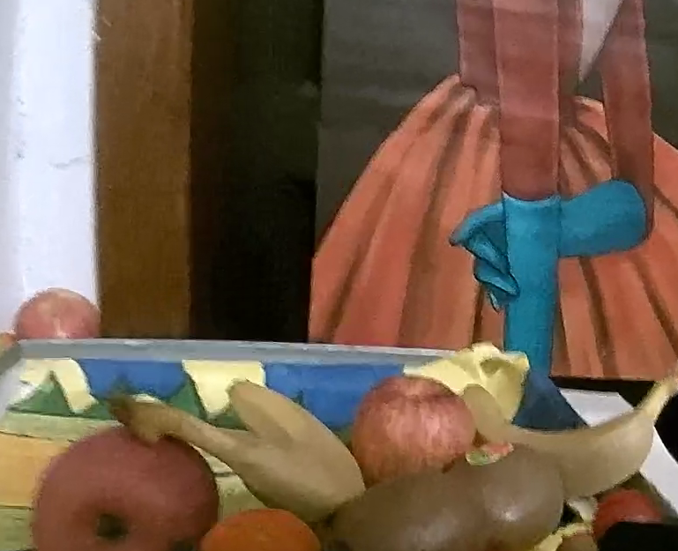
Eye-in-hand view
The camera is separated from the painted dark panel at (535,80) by 72.1 cm.
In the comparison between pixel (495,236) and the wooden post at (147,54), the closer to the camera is the wooden post at (147,54).
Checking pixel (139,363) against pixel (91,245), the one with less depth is pixel (139,363).
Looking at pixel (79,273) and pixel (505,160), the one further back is pixel (505,160).
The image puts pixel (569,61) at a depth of 71.8 cm.
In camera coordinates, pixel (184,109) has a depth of 49.9 cm.
